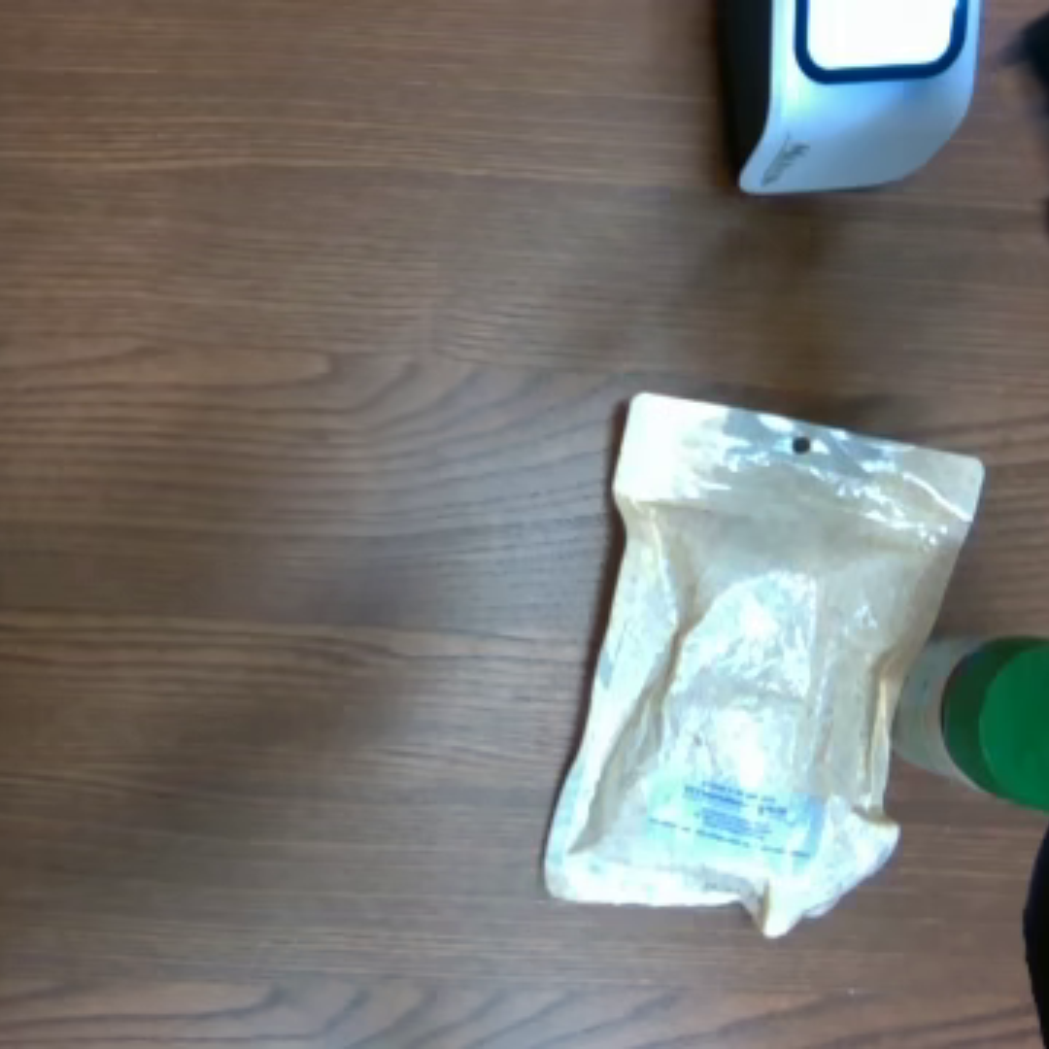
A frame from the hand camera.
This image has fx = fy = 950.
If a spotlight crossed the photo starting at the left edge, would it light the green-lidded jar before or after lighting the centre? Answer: after
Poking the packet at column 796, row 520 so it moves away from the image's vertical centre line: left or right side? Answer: left
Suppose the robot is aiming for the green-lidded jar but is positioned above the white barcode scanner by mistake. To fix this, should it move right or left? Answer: right
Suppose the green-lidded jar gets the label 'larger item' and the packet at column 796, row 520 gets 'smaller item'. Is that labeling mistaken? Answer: yes
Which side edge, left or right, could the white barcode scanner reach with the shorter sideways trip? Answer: right
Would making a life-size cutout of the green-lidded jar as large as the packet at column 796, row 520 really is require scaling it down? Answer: no
